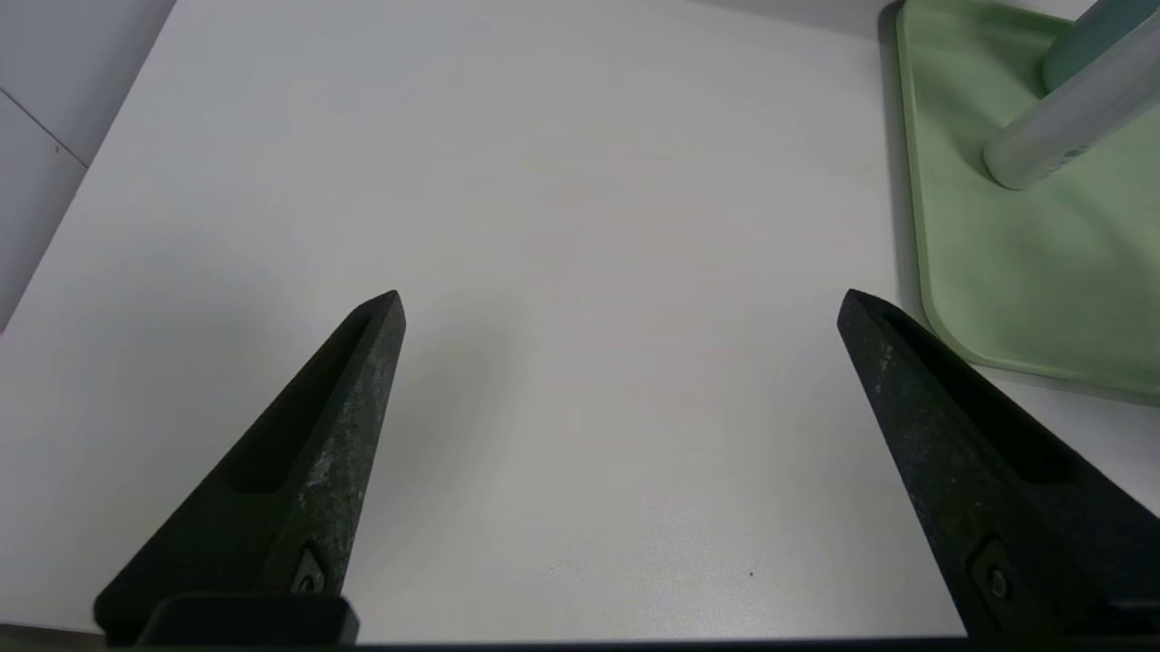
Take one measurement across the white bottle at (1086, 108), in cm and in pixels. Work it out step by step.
Physical size ≈ 3.4 cm
Opposite edges: (1066, 81), (1106, 134)
Apparent size = √((1106 − 1066)² + (134 − 81)²) = 66 px
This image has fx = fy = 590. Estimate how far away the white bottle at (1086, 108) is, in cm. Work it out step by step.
Distance = focal length × physical size ÷ apparent size = 590 × 3.4 ÷ 66 = 30.4 cm
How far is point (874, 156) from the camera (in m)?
0.353
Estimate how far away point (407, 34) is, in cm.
33.6
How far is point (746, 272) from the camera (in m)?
0.311
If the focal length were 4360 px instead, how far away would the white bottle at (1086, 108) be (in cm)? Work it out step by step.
Distance = focal length × physical size ÷ apparent size = 4360 × 3.4 ÷ 66 = 224.6 cm
